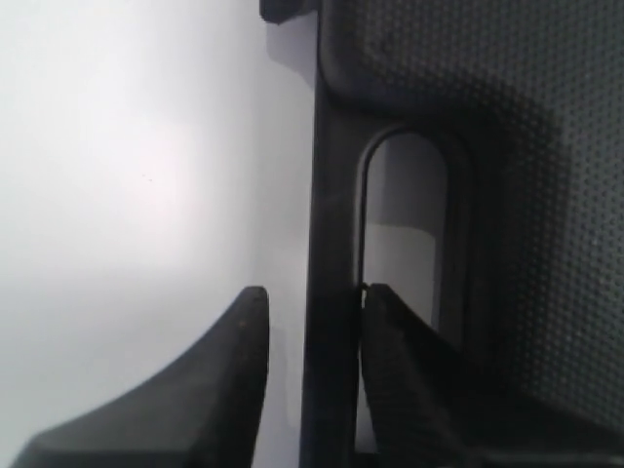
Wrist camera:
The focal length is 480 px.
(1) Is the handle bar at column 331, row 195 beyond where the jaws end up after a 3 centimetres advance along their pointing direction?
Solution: No.
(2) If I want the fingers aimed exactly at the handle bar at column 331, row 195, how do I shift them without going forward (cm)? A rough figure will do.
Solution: right by 0 / up by 3
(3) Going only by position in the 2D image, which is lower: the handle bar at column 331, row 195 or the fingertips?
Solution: The fingertips.
